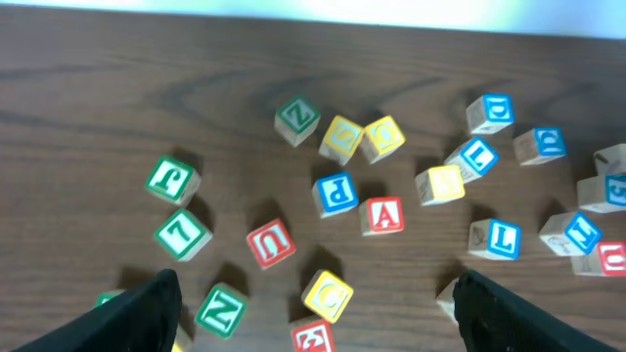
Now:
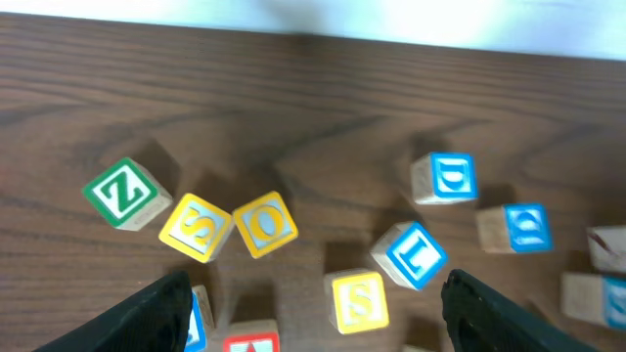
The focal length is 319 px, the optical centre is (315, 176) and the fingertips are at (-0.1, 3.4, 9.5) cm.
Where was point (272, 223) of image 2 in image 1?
[389, 134]
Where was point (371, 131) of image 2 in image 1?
[435, 87]
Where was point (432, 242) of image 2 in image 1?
[489, 148]
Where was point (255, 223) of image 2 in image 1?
[379, 134]
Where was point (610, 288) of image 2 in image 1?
[611, 182]
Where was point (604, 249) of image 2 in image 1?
[605, 163]
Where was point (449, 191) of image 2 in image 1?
[496, 117]
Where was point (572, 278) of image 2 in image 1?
[583, 181]
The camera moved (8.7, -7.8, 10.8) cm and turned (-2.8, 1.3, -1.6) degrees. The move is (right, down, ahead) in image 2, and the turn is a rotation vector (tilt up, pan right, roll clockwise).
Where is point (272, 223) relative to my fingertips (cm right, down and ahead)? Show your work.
In image 1: (389, 134)
Lens distortion: small
With the camera's turn undone = (389, 134) rotated by (2.8, -1.3, 1.6) degrees = (383, 120)
Shift in x = 383 - 272 = 111 px
Pixels from centre = 383 - 315 = 68 px
Depth = (focal length · move right - pixels from centre · move ahead) / shift = (319 · 8.7 - 68 · 10.8) / 111 = (2775.3 - 734.4) / 111 = 2040.9 / 111 = 18.4 cm
Right of the camera = (x - centre x) · depth / focal length = (272 - 315) · 18.4 / 319 = -2.5 cm
Down from the camera = (y - centre y) · depth / focal length = (223 - 176) · 18.4 / 319 = 2.7 cm
From the fingertips = (right, down, depth) - fingertips = (-2.5, 2.7, 18.4) - (-0.1, 3.4, 9.5) = (-2.4, -0.7, 8.9) cm
Between the fingers? no
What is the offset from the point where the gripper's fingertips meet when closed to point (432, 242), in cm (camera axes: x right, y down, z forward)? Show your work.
In image 1: (489, 148)
Lens distortion: small
With the camera's turn undone = (489, 148) rotated by (2.8, -1.3, 1.6) degrees = (481, 137)
Shift in y = 137 - 242 = -105 px
Pixels from centre = 137 - 176 = -39 px
Depth = (focal length · move down - pixels from centre · move ahead) / shift = (319 · (-7.8) - (-39) · 10.8) / (-105) = (-2488.2 - (-421.2)) / (-105) = -2067 / (-105) = 19.7 cm
Right of the camera = (x - centre x) · depth / focal length = (432 - 315) · 19.7 / 319 = 7.2 cm
Down from the camera = (y - centre y) · depth / focal length = (242 - 176) · 19.7 / 319 = 4.1 cm
From the fingertips = (right, down, depth) - fingertips = (7.2, 4.1, 19.7) - (-0.1, 3.4, 9.5) = (7.3, 0.7, 10.2) cm
Between the fingers? no
